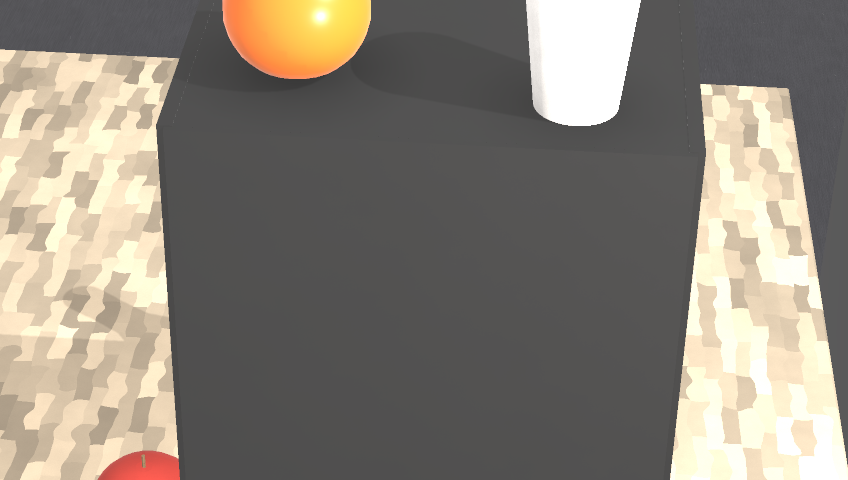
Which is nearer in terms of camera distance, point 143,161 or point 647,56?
point 647,56

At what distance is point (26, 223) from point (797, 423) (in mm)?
711

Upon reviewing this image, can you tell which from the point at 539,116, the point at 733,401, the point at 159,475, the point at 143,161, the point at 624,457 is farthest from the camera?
the point at 143,161

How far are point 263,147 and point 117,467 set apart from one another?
46.5 centimetres

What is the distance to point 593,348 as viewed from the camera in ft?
3.65

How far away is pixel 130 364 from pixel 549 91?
704 mm

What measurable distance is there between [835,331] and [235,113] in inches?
44.96

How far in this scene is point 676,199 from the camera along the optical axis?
1.05 metres

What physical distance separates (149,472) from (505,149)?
0.51 m

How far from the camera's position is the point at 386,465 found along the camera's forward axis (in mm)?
1169

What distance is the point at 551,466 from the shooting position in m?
1.16

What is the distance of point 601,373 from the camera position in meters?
1.12

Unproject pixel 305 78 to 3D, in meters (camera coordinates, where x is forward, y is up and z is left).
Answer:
(1.083, 0.086, 0.063)

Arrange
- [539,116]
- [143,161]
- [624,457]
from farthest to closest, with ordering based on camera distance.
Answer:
[143,161] > [624,457] > [539,116]

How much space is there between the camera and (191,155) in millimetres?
1059

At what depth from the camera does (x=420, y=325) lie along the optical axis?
1111 mm

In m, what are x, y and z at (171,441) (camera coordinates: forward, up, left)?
(1.582, -0.157, 0.197)

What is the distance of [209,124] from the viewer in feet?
3.47

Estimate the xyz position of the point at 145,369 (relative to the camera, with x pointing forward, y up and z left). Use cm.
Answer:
(165.7, -10.6, 22.8)

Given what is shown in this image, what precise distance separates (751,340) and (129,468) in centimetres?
55.7

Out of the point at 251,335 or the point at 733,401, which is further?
the point at 733,401

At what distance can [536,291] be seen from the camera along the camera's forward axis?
109.2 centimetres
